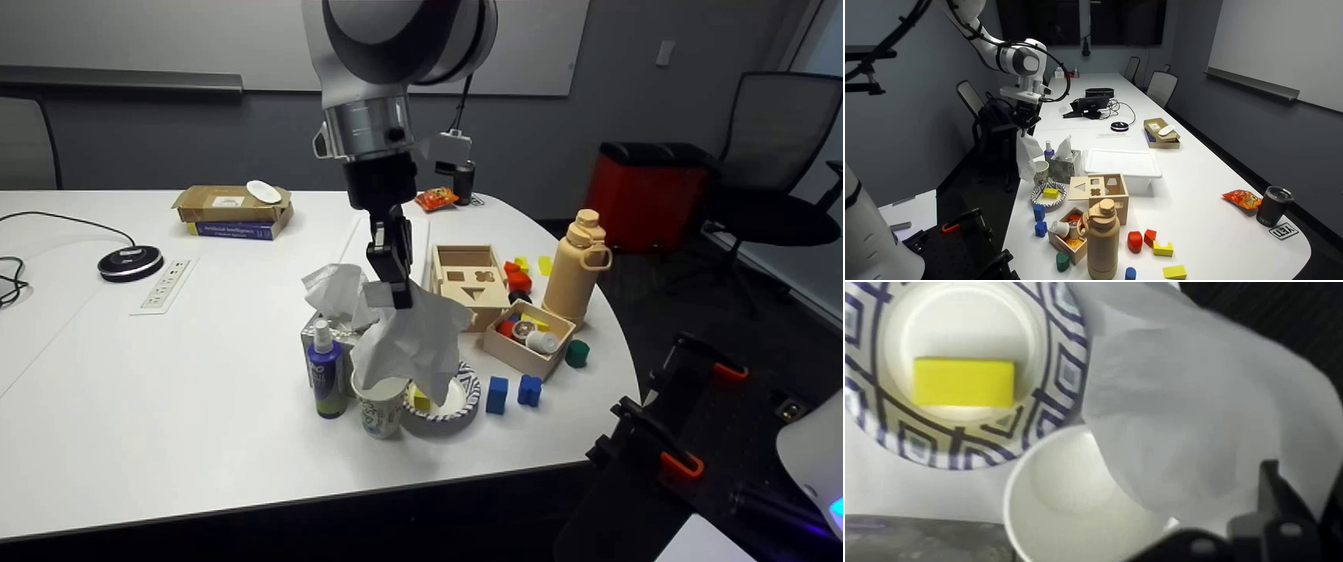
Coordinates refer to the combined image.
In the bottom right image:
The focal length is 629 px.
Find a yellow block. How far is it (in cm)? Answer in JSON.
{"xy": [965, 383], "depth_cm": 40.1}
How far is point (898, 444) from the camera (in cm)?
39.6
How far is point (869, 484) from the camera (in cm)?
41.5
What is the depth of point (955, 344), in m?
0.413
